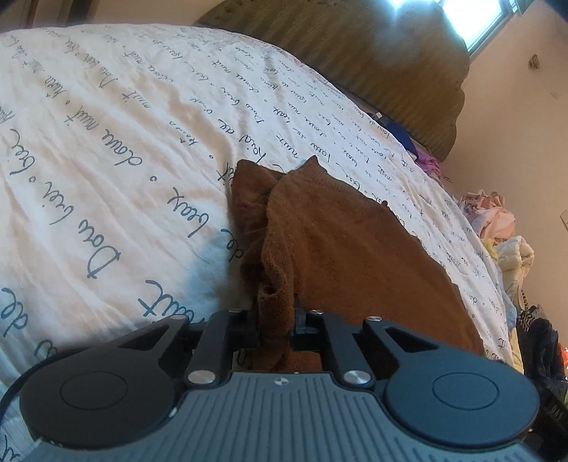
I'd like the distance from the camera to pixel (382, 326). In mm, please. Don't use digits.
eighty-six millimetres
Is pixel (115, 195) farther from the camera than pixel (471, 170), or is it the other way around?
pixel (471, 170)
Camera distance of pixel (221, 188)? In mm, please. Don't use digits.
two hundred eleven millimetres
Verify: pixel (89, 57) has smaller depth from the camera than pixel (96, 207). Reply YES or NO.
NO
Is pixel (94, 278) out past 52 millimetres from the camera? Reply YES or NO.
YES
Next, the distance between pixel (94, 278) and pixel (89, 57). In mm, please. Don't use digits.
two hundred seventy-nine millimetres
